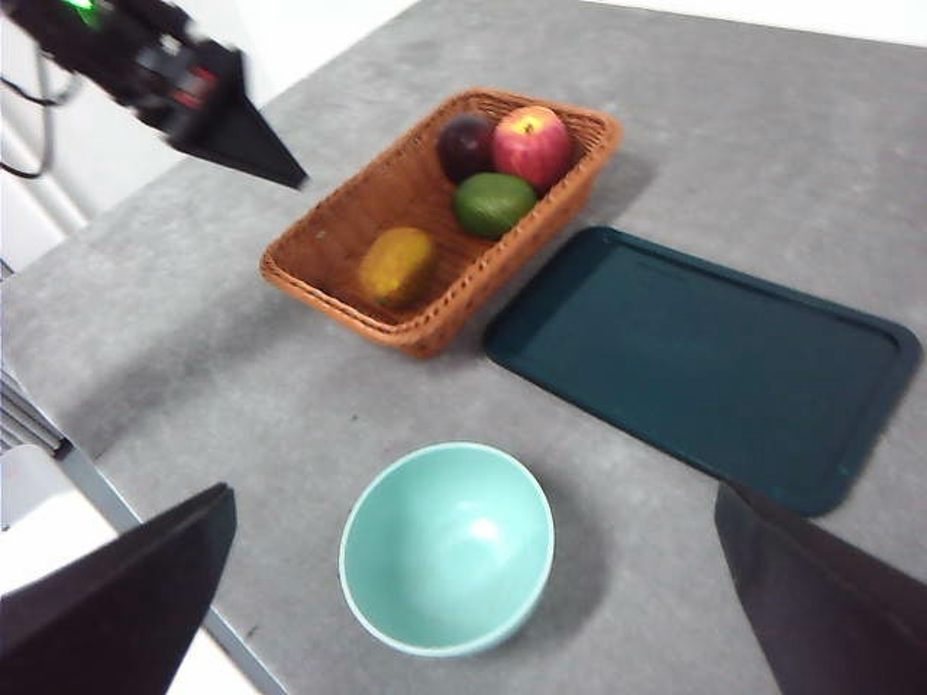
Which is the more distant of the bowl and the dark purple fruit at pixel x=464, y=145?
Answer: the dark purple fruit
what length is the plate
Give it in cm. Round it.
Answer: around 27 cm
